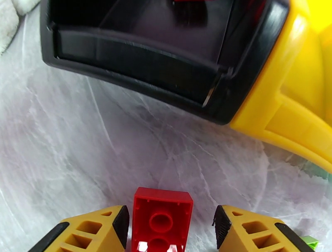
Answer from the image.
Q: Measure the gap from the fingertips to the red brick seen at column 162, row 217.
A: 0.7 cm
